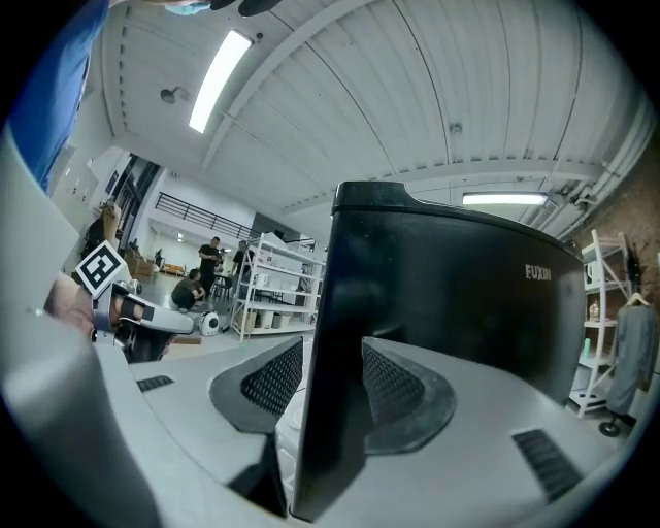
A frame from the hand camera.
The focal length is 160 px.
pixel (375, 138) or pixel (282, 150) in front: Pixel (375, 138)
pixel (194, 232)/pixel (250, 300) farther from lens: Pixel (194, 232)
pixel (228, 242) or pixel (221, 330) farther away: Pixel (228, 242)
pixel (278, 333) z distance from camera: 10 ft
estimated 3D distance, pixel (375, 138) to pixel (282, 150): 4 ft
